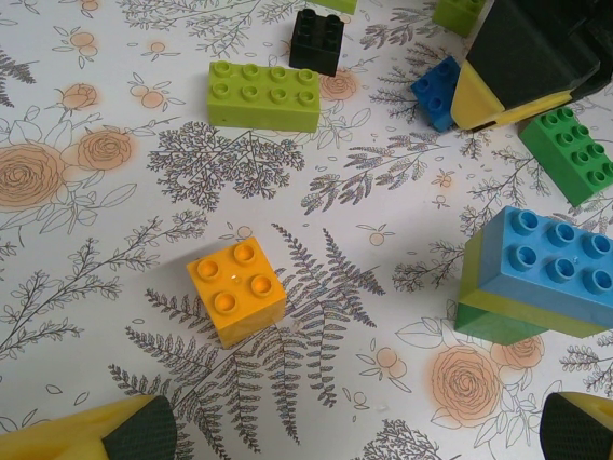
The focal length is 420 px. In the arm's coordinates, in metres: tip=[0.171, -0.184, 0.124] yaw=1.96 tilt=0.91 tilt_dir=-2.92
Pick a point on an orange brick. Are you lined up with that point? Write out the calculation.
Orange brick: at (235, 289)
Where the gripper would land if it went straight down: (305, 436)
Offset right in the picture ~ -0.035 m
Offset up in the picture ~ 0.055 m
Picture right, in the arm's axes = (cos(yaw), sin(yaw)) = (cos(1.96), sin(1.96)) = (-0.379, 0.925)
Picture up, in the arm's axes = (-sin(yaw), cos(yaw)) = (-0.925, -0.379)
Move = offset right * picture right + offset up * picture up = -0.035 * (-0.379, 0.925) + 0.055 * (-0.925, -0.379) = (-0.038, -0.053) m
Goal = tip + move = (0.171, -0.184) + (-0.038, -0.053) = (0.133, -0.237) m
Distance to move = sqrt((-0.038)**2 + (-0.053)**2) = 0.065 m
Lined up (within 0.02 m)? 0.065 >= 0.02, so no
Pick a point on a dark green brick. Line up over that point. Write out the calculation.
Dark green brick: at (572, 151)
Where the gripper would land if it went straight down: (305, 436)
Offset right in the picture ~ 0.167 m
Offset up in the picture ~ 0.170 m
Picture right, in the arm's axes = (cos(yaw), sin(yaw)) = (cos(1.96), sin(1.96)) = (-0.379, 0.925)
Picture up, in the arm's axes = (-sin(yaw), cos(yaw)) = (-0.925, -0.379)
Move = offset right * picture right + offset up * picture up = 0.167 * (-0.379, 0.925) + 0.170 * (-0.925, -0.379) = (-0.221, 0.090) m
Goal = tip + move = (0.171, -0.184) + (-0.221, 0.090) = (-0.050, -0.094) m
Distance to move = sqrt((-0.221)**2 + 0.090**2) = 0.239 m
Already lined up (within 0.02 m)? 0.239 >= 0.02, so no
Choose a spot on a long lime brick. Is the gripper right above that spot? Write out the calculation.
Long lime brick: at (264, 96)
Where the gripper would land if it went straight down: (305, 436)
Offset right in the picture ~ -0.032 m
Offset up in the picture ~ 0.181 m
Picture right, in the arm's axes = (cos(yaw), sin(yaw)) = (cos(1.96), sin(1.96)) = (-0.379, 0.925)
Picture up, in the arm's axes = (-sin(yaw), cos(yaw)) = (-0.925, -0.379)
Move = offset right * picture right + offset up * picture up = -0.032 * (-0.379, 0.925) + 0.181 * (-0.925, -0.379) = (-0.155, -0.098) m
Goal = tip + move = (0.171, -0.184) + (-0.155, -0.098) = (0.016, -0.282) m
Distance to move = sqrt((-0.155)**2 + (-0.098)**2) = 0.183 m
Lined up (within 0.02 m)? 0.183 >= 0.02, so no
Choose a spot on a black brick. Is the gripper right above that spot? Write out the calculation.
Black brick: at (318, 40)
Where the gripper would land if it went straight down: (305, 436)
Offset right in the picture ~ -0.002 m
Offset up in the picture ~ 0.233 m
Picture right, in the arm's axes = (cos(yaw), sin(yaw)) = (cos(1.96), sin(1.96)) = (-0.379, 0.925)
Picture up, in the arm's axes = (-sin(yaw), cos(yaw)) = (-0.925, -0.379)
Move = offset right * picture right + offset up * picture up = -0.002 * (-0.379, 0.925) + 0.233 * (-0.925, -0.379) = (-0.215, -0.090) m
Goal = tip + move = (0.171, -0.184) + (-0.215, -0.090) = (-0.044, -0.274) m
Distance to move = sqrt((-0.215)**2 + (-0.090)**2) = 0.233 m
Lined up (within 0.02 m)? 0.233 >= 0.02, so no
